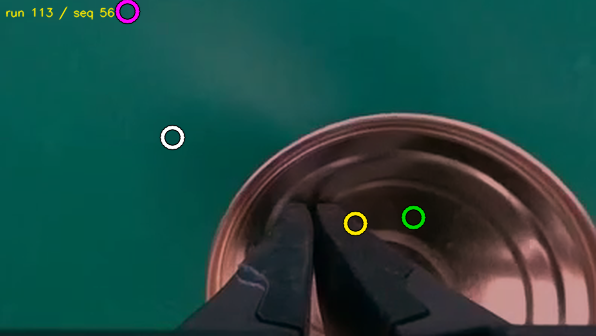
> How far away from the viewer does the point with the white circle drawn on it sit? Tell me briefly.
Looks like 15.4 cm.
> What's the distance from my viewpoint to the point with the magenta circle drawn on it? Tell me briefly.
15.0 cm, roughly.
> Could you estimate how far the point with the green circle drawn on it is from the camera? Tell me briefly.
13.2 cm.
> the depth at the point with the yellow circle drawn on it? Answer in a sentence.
That's 9.6 cm.
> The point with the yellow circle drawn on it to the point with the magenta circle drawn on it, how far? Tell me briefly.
approx 10.4 cm
